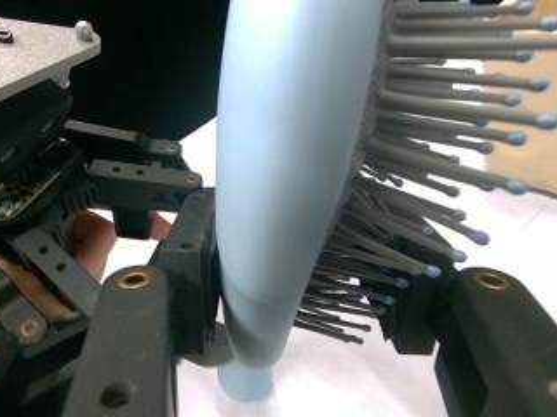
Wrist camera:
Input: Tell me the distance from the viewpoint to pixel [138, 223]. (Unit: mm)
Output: Approximately 188 mm
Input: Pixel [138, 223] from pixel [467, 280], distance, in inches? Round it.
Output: Approximately 6 in
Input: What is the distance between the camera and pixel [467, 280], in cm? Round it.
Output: Approximately 7 cm
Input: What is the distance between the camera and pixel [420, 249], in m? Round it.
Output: Approximately 0.08 m
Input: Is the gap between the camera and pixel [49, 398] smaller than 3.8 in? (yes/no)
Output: Yes
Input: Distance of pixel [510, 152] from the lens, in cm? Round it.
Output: Approximately 24 cm
